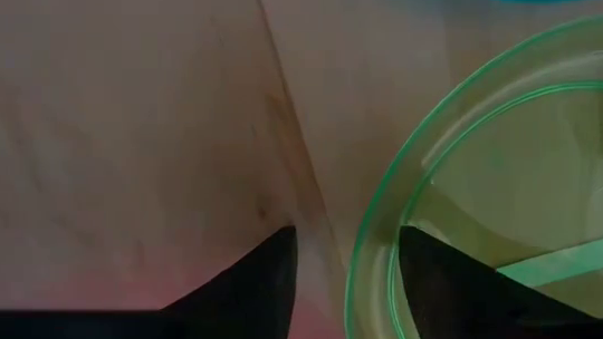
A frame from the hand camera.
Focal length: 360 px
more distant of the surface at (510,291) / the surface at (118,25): The surface at (118,25)
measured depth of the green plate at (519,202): 11.4 centimetres
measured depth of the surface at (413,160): 10.6 centimetres
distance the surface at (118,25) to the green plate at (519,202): 12.6 centimetres
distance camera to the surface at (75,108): 9.1 centimetres
